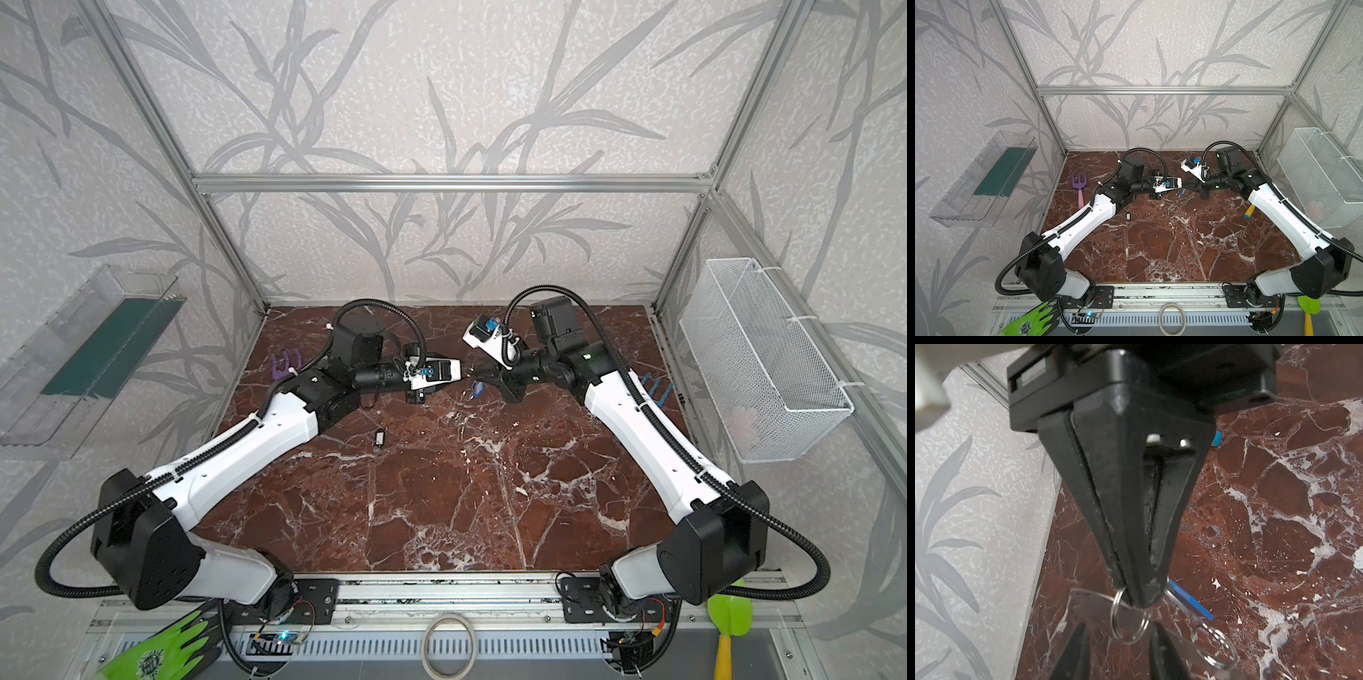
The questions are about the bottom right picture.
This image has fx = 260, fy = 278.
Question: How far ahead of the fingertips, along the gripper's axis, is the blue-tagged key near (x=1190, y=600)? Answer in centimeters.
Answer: 19.6cm

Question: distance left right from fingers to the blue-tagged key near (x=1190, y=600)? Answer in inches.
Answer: right by 4.0in

